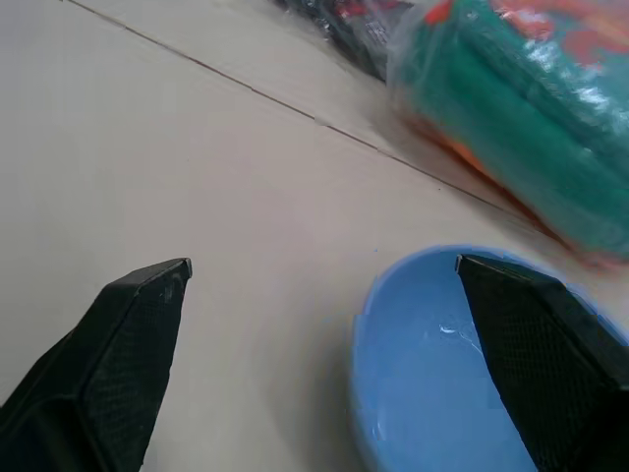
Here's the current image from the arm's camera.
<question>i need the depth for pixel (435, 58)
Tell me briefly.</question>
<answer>From where the picture was taken, pixel (435, 58) is about 29.5cm away.</answer>
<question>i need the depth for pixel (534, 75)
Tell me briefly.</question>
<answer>From where the picture was taken, pixel (534, 75) is about 27.3cm away.</answer>
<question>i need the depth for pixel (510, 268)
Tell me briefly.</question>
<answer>From where the picture was taken, pixel (510, 268) is about 8.1cm away.</answer>
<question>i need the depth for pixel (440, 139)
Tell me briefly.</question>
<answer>From where the picture was taken, pixel (440, 139) is about 34.3cm away.</answer>
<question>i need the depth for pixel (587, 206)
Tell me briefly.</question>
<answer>From where the picture was taken, pixel (587, 206) is about 28.3cm away.</answer>
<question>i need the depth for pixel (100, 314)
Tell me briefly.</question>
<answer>From where the picture was taken, pixel (100, 314) is about 6.7cm away.</answer>
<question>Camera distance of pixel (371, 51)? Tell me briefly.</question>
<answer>Seen from the camera, pixel (371, 51) lies at a depth of 38.4cm.</answer>
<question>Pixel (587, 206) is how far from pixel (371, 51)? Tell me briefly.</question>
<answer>Between pixel (371, 51) and pixel (587, 206), the distance is 23.9cm.</answer>
